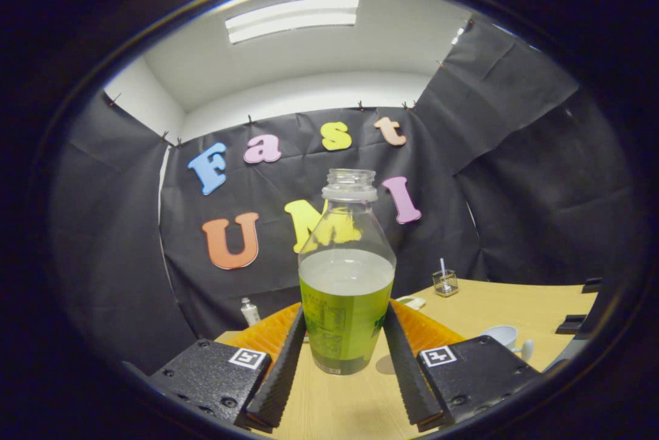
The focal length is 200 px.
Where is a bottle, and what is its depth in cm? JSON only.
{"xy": [347, 261], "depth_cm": 10.7}
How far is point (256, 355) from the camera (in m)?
0.06
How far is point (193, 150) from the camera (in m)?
0.88
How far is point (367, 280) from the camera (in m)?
0.10
